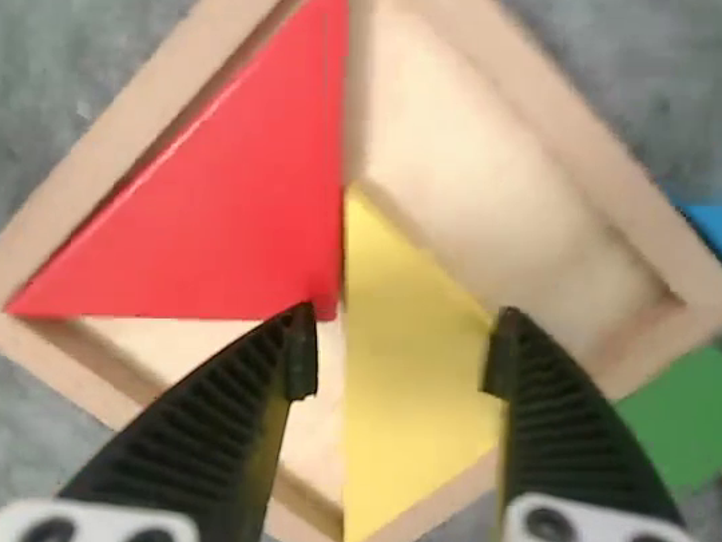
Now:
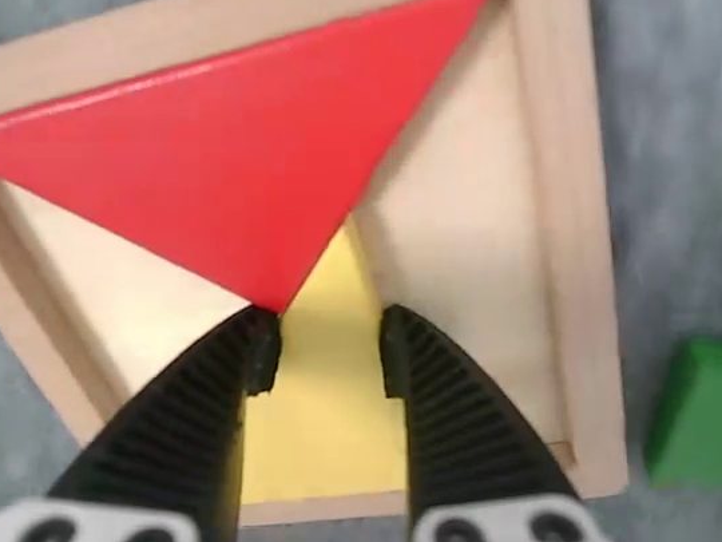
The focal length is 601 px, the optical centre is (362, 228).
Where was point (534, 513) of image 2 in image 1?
on the gripper
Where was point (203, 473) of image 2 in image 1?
on the gripper
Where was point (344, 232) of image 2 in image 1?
moved
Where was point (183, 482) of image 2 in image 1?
on the gripper
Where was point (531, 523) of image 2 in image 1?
on the gripper
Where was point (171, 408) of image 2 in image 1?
on the gripper
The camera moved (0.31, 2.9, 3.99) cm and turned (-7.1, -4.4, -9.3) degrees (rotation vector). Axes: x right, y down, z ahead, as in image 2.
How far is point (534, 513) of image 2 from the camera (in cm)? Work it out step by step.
In image 1: it moves with the camera, so can't triangulate
Depth ≈ 7.4 cm
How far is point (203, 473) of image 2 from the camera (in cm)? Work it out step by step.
In image 1: it moves with the camera, so can't triangulate
Depth ≈ 8.4 cm
